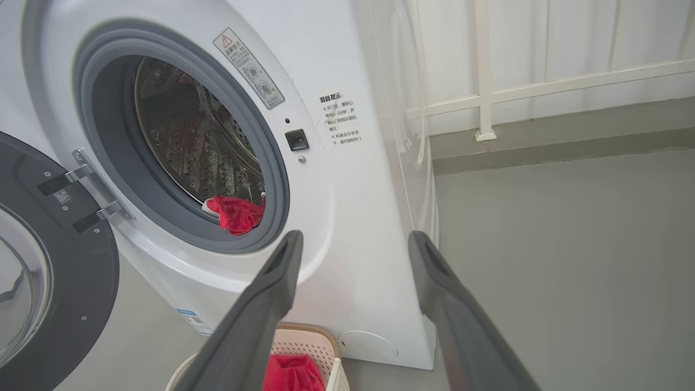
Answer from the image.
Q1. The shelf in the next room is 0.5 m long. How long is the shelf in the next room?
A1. The shelf in the next room is 0.5 m long.

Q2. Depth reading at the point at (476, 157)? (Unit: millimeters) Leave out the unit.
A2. 875

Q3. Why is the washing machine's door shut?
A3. It isn't shut; the door is open.

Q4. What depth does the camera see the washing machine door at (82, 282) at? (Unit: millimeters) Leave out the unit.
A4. 392

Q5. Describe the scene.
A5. A white front-loading washing machine stands on a grey floor with its round door open and a red cloth at the drum's opening. Below it is a light-coloured basket with more red fabric, and two dark gripper fingers reach in from the bottom. A pale railing runs along the upper right.

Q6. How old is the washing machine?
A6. Can't tell from the photo.

